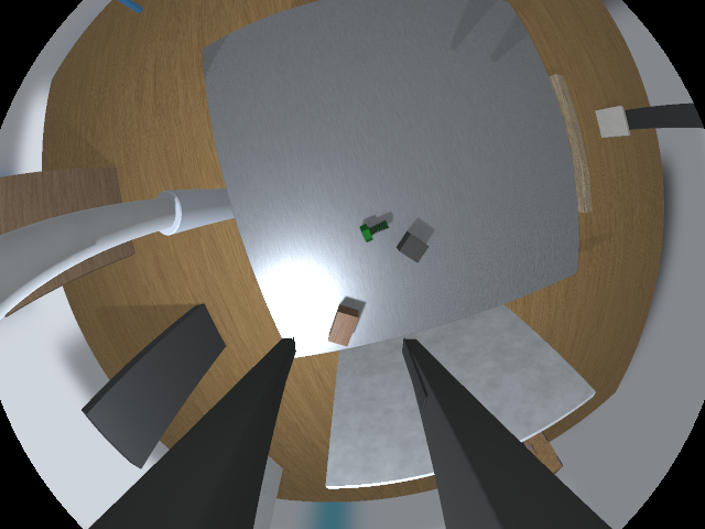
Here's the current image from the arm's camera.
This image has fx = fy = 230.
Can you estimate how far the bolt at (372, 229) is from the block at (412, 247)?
2.7 inches
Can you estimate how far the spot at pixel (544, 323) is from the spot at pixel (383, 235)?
79.7 inches
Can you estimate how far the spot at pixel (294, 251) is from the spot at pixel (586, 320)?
110.4 inches
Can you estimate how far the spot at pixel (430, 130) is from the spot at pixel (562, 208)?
13.4 inches
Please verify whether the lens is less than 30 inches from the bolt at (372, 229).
Yes
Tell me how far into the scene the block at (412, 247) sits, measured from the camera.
14.0 inches
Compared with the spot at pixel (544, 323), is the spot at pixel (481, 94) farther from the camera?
No
